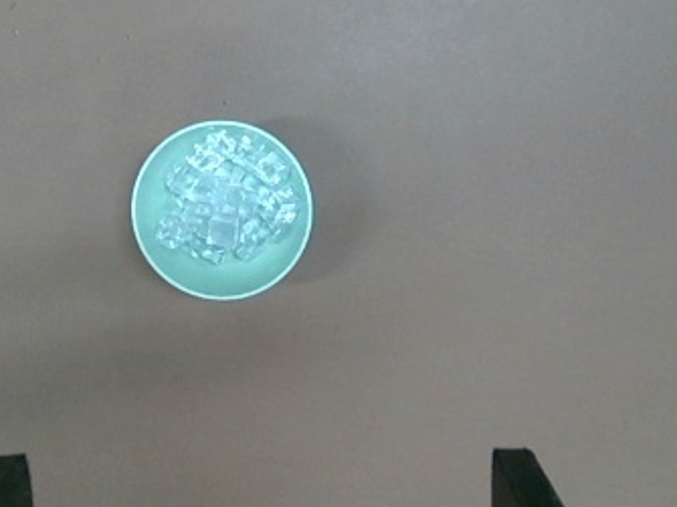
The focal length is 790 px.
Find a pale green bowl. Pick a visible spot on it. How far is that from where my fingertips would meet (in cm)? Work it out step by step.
Where the fingertips would meet: at (262, 465), depth ≈ 16.4 cm
Pale green bowl: at (235, 279), depth ≈ 59.9 cm
Forward = object depth - fingertip depth = 59.9 - 16.4 = 43.5 cm
Right of the fingertips ≈ -4.9 cm
Down from the fingertips ≈ 1.6 cm
Straight-line distance = √(forward² + right² + down²) = √(43.5² + (-4.9)² + 1.6²) = 43.8 cm
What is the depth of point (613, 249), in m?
0.633
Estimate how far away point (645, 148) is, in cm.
62.5
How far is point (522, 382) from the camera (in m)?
0.644
